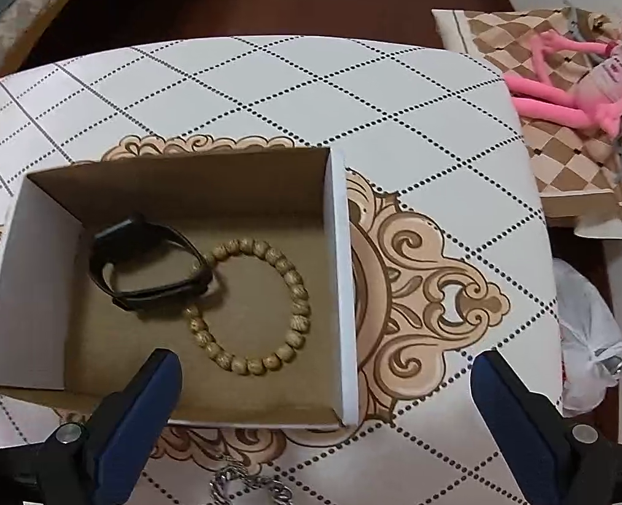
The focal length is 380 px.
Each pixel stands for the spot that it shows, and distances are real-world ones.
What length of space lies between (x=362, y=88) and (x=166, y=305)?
0.21 m

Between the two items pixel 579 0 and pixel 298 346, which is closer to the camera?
pixel 298 346

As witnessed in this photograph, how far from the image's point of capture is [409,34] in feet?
3.04

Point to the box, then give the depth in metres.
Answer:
(344, 286), 0.145 metres

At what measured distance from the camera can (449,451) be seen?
18.5 centimetres

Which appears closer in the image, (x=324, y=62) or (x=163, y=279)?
(x=163, y=279)

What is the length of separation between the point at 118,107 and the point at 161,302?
0.18 m

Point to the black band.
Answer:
(147, 265)

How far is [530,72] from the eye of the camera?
1.873 ft

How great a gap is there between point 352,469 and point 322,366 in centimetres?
6.2

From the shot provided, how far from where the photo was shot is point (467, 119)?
261mm

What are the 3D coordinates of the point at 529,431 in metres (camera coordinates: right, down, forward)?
(0.050, 0.042, 0.070)

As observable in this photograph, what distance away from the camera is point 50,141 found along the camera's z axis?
26.1cm

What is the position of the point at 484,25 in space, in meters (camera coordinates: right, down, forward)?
(0.340, -0.453, 0.597)

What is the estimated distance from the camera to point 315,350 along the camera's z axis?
0.670 ft

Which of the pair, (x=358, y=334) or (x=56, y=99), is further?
(x=56, y=99)

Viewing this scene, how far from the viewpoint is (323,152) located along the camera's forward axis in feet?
0.56

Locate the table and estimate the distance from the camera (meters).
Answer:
[267,90], 0.269 meters

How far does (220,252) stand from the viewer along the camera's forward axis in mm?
220

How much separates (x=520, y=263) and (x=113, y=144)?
30.6 cm
